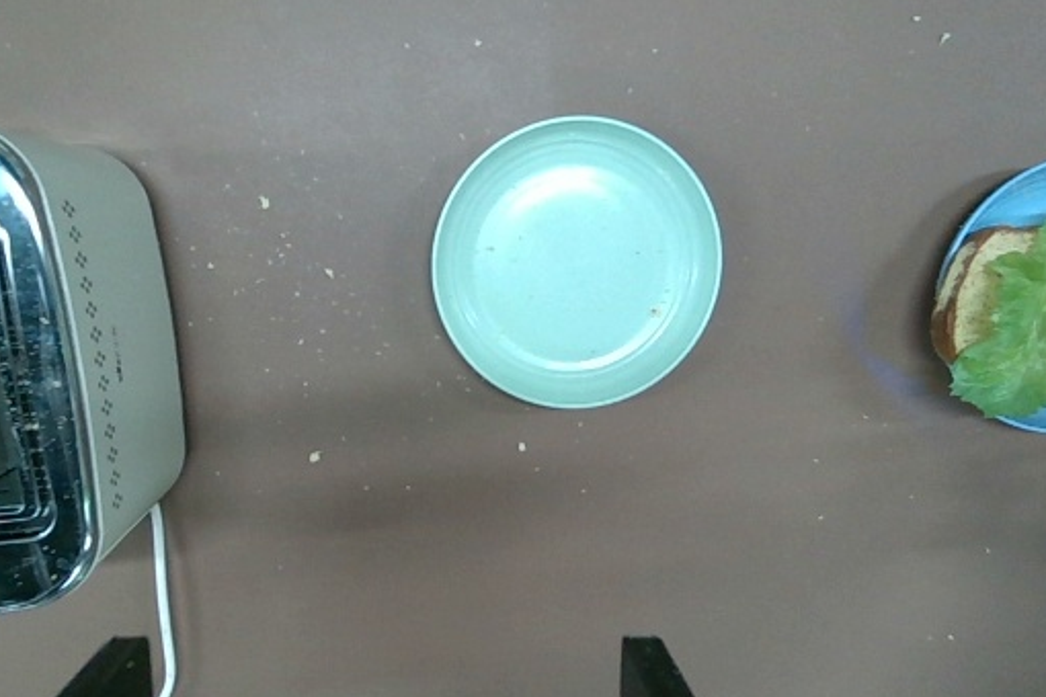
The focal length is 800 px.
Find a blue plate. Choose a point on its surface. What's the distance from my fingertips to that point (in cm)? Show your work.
Where the fingertips would meet: pixel (389, 653), depth ≈ 16.4 cm
Blue plate: pixel (577, 242), depth ≈ 55.5 cm
Ahead = object depth - fingertip depth = 55.5 - 16.4 = 39.1 cm
Right of the fingertips ≈ 10.7 cm
Down from the fingertips ≈ -13.9 cm
Straight-line distance = √(ahead² + right² + down²) = √(39.1² + 10.7² + (-13.9)²) = 42.9 cm
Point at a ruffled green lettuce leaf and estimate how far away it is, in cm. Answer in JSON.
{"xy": [1014, 374], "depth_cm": 51.9}
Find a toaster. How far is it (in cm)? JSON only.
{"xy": [7, 247], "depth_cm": 37.1}
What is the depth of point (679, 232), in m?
0.55
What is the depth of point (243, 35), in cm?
53.0
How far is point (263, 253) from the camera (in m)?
0.56
